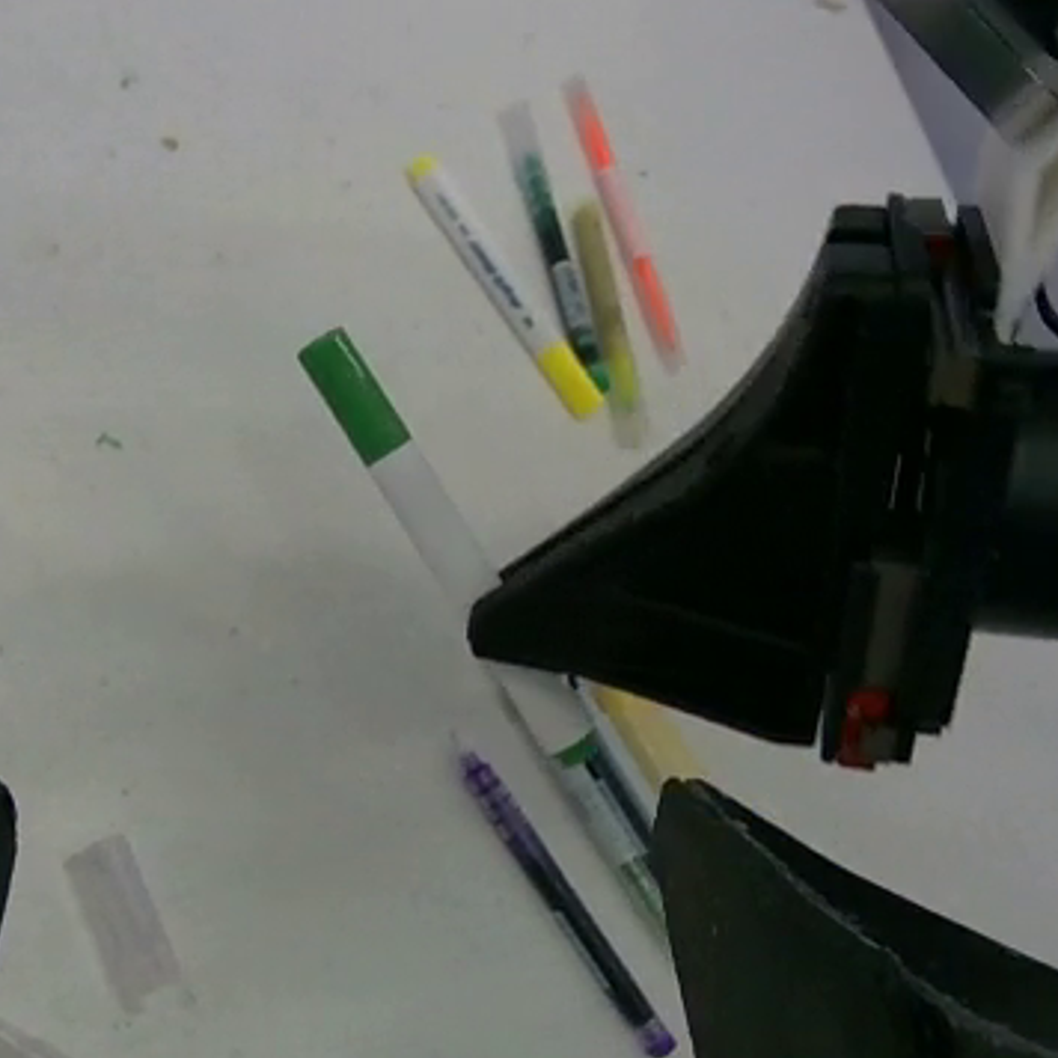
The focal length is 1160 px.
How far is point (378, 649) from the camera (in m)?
0.376
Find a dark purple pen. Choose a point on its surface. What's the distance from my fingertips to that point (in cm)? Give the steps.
Where the fingertips would meet: at (349, 804), depth: about 14.8 cm
Dark purple pen: at (491, 794), depth: about 37.4 cm
Ahead = object depth - fingertip depth = 37.4 - 14.8 = 22.6 cm
Right of the fingertips: about 3.3 cm
Down from the fingertips: about 3.4 cm
Total distance = sqrt(ahead^2 + right^2 + down^2) = sqrt(22.6^2 + 3.3^2 + 3.4^2) = 23.1 cm
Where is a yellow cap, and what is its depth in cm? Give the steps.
Location: (557, 364)
Edge pixels: (548, 347), (590, 412)
Span in pixels = sqrt((590 - 548)^2 + (412 - 347)^2) = 77 px
Actual span: about 3.1 cm
Depth = focal length * actual span / span in pixels = 1160 * 3.1 / 77 = 46.7 cm
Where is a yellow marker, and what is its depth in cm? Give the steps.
Location: (444, 203)
Edge pixels: (414, 160), (591, 410)
Span in pixels = sqrt((591 - 414)^2 + (410 - 160)^2) = 306 px
Actual span: about 12.4 cm
Depth = focal length * actual span / span in pixels = 1160 * 12.4 / 306 = 47.0 cm
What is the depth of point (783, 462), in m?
0.218
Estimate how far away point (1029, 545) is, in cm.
20.3
